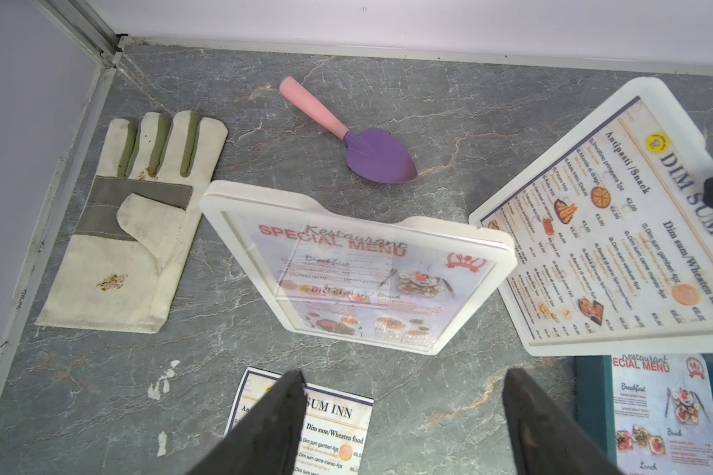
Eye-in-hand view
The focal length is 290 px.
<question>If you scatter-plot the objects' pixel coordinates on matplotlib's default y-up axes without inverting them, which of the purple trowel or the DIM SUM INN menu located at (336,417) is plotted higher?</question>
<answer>the DIM SUM INN menu</answer>
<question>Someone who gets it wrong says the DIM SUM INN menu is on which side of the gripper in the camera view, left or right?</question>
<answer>right</answer>
